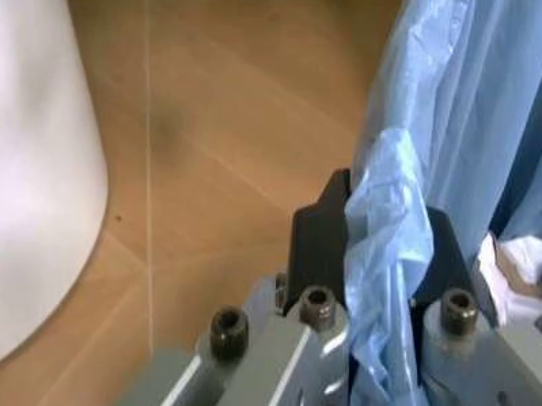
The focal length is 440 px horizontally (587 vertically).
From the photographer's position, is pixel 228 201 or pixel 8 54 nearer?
pixel 8 54

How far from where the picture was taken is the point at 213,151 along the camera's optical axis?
0.594 meters

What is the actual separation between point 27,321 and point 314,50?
478mm

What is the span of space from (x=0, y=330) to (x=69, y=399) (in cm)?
7.6

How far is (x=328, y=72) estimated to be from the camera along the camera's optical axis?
0.683 meters

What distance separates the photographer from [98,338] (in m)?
0.467

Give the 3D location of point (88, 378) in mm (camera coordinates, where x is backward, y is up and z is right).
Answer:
(-447, -126, -172)

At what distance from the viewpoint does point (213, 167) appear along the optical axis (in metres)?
0.580

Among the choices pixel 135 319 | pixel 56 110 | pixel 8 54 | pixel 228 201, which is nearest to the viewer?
pixel 8 54

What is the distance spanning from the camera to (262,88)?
2.156 feet

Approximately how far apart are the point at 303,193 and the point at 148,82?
26.0 centimetres

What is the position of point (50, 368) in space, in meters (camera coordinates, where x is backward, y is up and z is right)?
(-0.450, -0.119, -0.208)

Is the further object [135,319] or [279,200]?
[279,200]

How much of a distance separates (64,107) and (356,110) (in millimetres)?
383

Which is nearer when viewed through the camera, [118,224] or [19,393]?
[19,393]

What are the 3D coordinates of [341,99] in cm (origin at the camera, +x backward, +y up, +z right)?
(-65.5, 11.7, 10.8)

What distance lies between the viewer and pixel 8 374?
1.462 feet

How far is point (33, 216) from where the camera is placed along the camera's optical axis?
409 millimetres

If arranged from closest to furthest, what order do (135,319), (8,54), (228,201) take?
(8,54) → (135,319) → (228,201)

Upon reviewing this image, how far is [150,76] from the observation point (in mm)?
658

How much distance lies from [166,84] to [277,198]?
0.717 feet

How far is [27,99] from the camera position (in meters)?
0.370

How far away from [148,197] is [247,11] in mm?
321
